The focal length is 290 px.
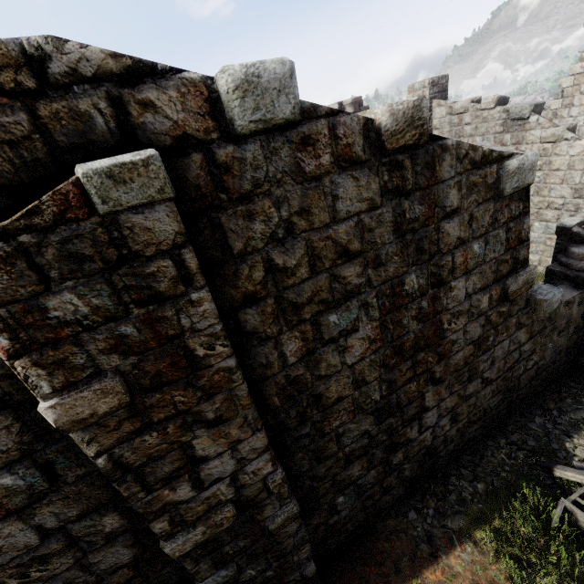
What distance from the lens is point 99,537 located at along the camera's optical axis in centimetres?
299

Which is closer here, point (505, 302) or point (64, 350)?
point (64, 350)

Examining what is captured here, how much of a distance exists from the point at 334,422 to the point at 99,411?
293 centimetres

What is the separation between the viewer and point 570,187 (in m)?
10.4

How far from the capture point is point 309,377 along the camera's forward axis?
356 centimetres

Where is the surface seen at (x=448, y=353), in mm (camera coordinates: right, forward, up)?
(2562, 4781, -1009)

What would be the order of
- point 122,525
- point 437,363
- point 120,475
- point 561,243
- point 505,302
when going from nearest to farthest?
1. point 120,475
2. point 122,525
3. point 437,363
4. point 505,302
5. point 561,243

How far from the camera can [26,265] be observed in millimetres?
1692

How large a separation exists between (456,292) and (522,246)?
60.1 inches

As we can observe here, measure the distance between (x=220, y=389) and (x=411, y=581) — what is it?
5.13 metres

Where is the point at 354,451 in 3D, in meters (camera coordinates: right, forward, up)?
(0.96, 4.50, -2.46)

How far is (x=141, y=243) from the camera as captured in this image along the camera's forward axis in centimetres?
192

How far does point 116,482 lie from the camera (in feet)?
7.93

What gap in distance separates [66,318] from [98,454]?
117cm

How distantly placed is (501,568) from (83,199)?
7.00m

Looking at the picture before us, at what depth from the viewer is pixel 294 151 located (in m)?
2.57

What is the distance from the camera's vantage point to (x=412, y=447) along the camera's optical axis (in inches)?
208

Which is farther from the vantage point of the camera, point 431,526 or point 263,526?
point 431,526

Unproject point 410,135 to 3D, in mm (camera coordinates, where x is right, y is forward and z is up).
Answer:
(1201, 2969, 1591)

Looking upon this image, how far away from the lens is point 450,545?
504cm

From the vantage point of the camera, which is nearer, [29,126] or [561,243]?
[29,126]

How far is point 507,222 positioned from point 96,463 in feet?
18.6

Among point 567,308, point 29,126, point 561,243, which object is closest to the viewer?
point 29,126
